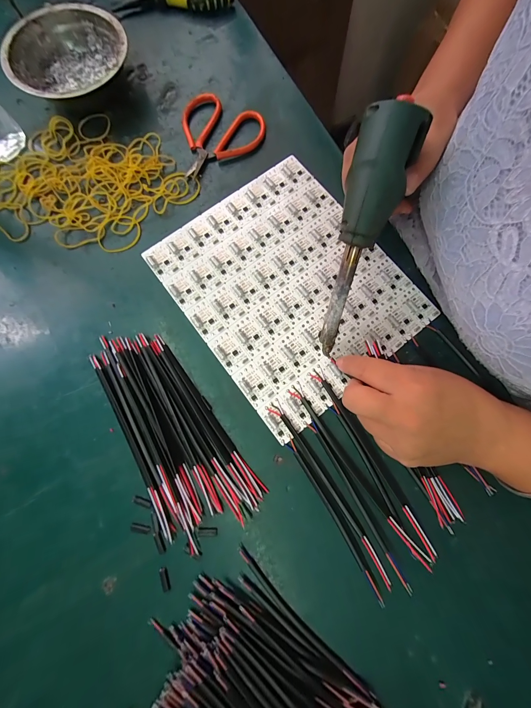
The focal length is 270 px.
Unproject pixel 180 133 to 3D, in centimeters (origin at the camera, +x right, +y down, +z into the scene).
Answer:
(-9.8, -25.9, 30.1)

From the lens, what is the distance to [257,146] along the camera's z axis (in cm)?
29.3

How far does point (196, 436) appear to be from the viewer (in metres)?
0.26

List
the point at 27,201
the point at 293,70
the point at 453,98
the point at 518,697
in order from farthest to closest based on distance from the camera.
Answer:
the point at 293,70 → the point at 27,201 → the point at 518,697 → the point at 453,98

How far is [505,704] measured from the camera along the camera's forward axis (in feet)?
0.76

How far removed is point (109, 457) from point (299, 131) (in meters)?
0.40

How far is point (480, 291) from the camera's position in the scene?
0.598 feet

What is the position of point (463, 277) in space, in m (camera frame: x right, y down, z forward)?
(0.147, -0.058, 0.190)

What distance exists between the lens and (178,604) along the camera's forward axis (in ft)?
0.80

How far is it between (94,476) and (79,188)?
0.970 ft

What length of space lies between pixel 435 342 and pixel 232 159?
297 mm

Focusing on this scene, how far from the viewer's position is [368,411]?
0.668 feet

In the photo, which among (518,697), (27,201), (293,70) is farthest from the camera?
(293,70)

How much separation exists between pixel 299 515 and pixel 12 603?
9.31 inches

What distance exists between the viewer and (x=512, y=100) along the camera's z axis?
0.14 meters

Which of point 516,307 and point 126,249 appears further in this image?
point 126,249

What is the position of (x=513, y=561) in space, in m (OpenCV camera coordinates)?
(0.213, 0.175, 0.242)

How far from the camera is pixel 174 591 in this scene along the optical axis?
24.5 cm

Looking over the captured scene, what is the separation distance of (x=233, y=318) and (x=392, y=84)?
1.07 m

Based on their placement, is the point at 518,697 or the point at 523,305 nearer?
the point at 523,305

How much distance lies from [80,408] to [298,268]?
247 millimetres

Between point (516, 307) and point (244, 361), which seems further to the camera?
point (244, 361)

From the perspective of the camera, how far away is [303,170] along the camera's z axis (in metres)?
0.29
